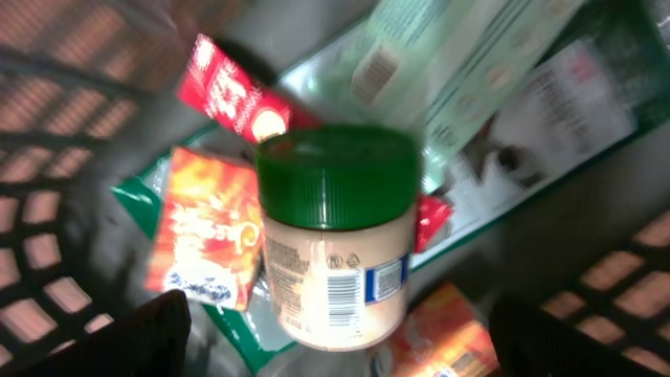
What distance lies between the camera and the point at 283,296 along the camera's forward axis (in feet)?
0.47

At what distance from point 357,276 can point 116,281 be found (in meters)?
0.16

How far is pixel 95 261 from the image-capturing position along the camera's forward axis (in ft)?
0.67

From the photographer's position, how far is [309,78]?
18.1 cm

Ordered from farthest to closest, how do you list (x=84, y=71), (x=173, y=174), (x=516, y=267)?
(x=516, y=267)
(x=173, y=174)
(x=84, y=71)

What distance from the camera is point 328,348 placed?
144 millimetres

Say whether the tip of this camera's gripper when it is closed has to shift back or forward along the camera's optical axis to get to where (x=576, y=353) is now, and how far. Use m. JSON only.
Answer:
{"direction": "back", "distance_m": 0.032}

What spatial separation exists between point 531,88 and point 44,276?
0.28 meters

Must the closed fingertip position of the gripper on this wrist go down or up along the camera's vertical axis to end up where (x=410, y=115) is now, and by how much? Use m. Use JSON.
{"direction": "up", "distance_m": 0.070}

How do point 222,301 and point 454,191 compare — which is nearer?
point 222,301

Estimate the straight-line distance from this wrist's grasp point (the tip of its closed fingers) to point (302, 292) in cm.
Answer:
4.5

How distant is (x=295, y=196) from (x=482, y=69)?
0.11 meters

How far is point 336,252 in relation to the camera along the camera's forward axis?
0.13 m

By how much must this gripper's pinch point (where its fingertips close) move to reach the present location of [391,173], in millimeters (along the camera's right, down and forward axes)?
(21, -40, 34)

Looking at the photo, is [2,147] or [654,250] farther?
[654,250]

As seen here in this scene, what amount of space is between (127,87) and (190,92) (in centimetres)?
2.8

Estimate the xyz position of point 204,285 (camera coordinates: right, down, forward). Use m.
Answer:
(-0.064, 0.047, 0.164)

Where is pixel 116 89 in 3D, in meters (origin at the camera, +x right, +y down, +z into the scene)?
(-0.100, -0.045, 0.152)

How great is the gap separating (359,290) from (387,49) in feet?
0.37

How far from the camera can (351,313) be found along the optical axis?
0.453ft

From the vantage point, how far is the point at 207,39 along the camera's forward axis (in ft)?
0.55

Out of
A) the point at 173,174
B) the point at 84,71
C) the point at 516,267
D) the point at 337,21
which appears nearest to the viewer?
the point at 84,71

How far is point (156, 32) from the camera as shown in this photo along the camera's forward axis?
14.1 cm

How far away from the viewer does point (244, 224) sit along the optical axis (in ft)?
0.53

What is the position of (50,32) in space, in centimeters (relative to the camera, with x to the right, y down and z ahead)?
(-9.2, -5.0, 10.8)

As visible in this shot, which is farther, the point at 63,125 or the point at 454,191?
the point at 454,191

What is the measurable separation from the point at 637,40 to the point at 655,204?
9.4cm
